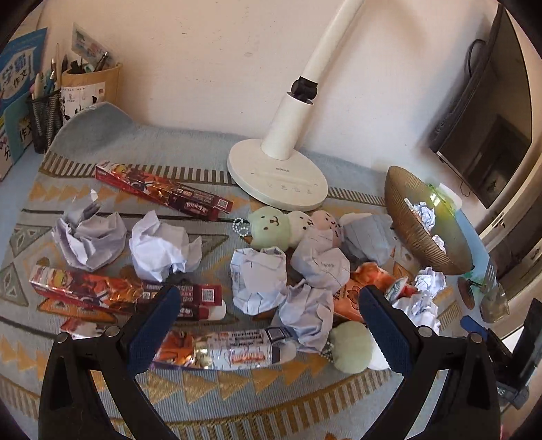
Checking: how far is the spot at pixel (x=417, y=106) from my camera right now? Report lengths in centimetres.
Approx. 36.1 centimetres
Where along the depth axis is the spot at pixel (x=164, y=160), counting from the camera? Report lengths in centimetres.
Approx. 25.3 centimetres
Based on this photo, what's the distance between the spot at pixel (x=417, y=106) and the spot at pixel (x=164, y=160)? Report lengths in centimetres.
Approx. 53.3 centimetres
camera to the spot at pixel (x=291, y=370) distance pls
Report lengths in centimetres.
Approx. 14.4 centimetres
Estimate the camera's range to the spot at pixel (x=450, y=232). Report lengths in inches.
Approx. 14.8 inches
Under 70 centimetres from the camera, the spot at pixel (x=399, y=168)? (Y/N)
Y
